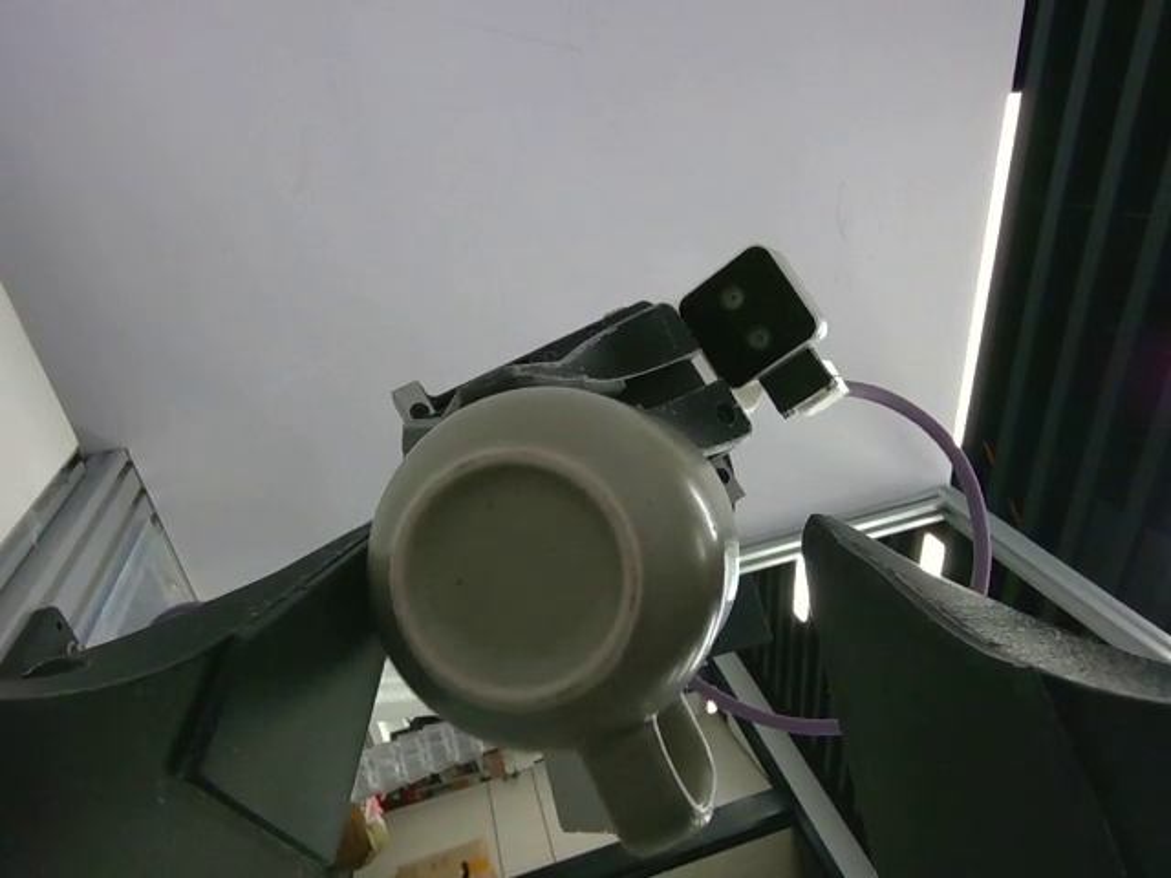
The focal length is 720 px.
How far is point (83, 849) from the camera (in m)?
0.063
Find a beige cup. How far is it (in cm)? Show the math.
Position in the image: (555, 549)
Edge pixels: (486, 737), (692, 446)
Size in pixels = √((692 - 486)² + (737 - 446)²) = 357 px
Real size ≈ 5.5 cm
Distance from the camera = focal length × real size / size in pixels = 720 × 5.5 / 357 = 11.1 cm
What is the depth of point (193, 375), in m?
0.638
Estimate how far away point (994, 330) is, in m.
2.348
